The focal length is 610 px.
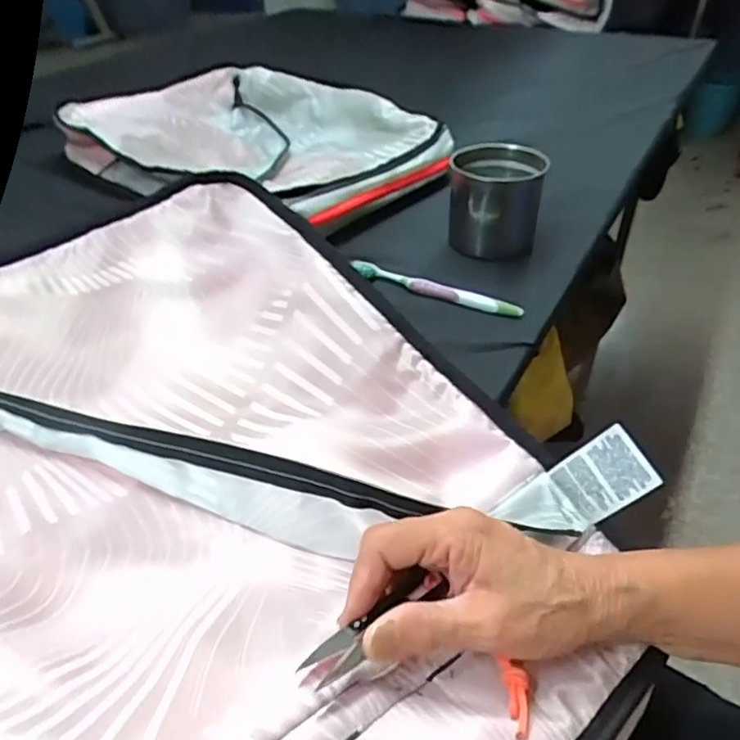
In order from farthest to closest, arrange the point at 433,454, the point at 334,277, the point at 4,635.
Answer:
the point at 334,277 → the point at 433,454 → the point at 4,635

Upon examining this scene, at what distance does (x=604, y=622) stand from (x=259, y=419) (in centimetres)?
24.4

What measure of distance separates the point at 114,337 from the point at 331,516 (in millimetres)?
224

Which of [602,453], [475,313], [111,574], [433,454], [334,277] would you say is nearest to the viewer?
[111,574]

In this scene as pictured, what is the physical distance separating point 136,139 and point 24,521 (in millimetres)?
675

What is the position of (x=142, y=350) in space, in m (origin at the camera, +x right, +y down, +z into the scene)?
(-0.167, -0.014, 0.449)

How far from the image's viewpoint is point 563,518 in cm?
37.6

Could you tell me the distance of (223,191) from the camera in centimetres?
52.5

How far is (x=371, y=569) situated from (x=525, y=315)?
0.356 m

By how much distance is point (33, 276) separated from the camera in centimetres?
46.8

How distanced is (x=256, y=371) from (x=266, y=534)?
0.133 metres

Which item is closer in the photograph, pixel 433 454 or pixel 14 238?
pixel 433 454

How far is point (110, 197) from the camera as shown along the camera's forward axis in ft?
2.696

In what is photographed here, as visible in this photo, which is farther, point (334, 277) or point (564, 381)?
point (564, 381)

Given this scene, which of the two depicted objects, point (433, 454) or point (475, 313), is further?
point (475, 313)

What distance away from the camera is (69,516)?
1.141ft

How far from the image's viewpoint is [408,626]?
0.276 m

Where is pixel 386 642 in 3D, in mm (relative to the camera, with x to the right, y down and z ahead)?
(7, 121, 271)

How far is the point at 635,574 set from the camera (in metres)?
0.301

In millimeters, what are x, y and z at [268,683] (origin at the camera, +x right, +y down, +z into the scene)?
(-44, 137, 267)

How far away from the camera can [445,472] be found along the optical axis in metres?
0.397

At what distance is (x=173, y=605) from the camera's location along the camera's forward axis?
0.304 meters

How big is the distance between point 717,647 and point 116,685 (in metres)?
0.287
